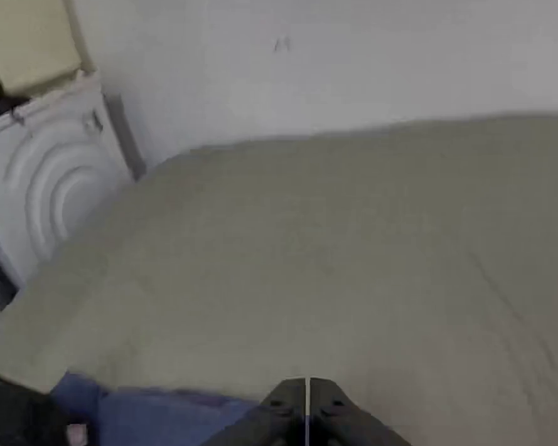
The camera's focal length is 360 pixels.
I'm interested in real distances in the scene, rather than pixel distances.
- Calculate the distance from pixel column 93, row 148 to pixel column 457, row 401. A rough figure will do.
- It's about 109cm.
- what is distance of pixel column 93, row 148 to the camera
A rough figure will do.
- Estimated at 98cm.
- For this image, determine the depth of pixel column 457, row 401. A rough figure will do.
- I'd estimate 24cm.
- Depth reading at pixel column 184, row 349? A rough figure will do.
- Around 38cm.
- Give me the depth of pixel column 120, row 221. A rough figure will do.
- Roughly 76cm.
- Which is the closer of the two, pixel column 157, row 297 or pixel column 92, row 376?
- Pixel column 92, row 376 sits closer.
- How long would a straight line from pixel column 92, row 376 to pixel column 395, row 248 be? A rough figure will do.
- It's about 41cm.
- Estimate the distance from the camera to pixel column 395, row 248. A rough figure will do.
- The depth is 44cm.
